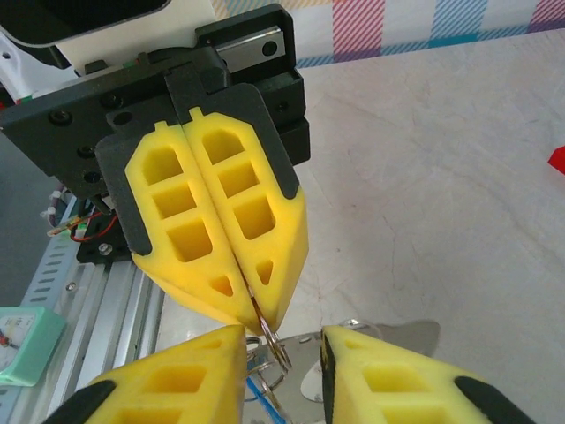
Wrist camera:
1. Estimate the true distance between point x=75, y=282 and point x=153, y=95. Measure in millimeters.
My estimate is 320 millimeters.
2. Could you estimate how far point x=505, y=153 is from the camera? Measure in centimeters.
40.1 centimeters from the camera.
